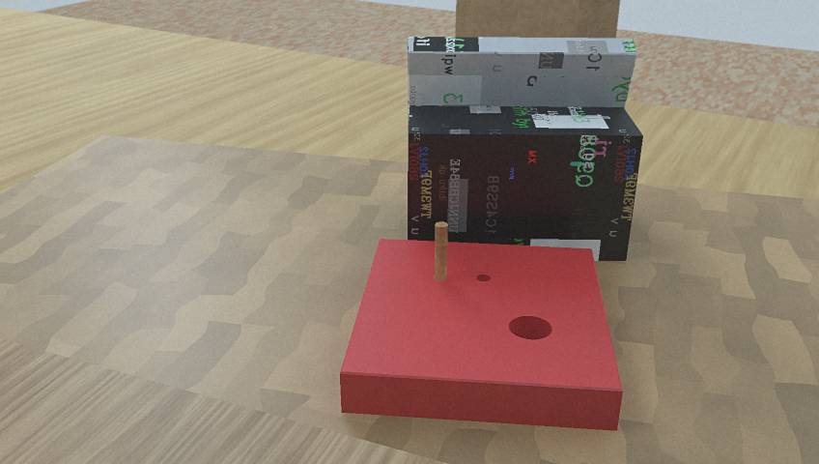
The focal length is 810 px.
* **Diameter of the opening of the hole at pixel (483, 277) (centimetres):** 0.5
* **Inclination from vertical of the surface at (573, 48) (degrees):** 67
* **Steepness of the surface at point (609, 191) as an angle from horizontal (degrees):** 90
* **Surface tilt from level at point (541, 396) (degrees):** 90
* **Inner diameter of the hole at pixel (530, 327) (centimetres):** 1.3
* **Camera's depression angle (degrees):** 26
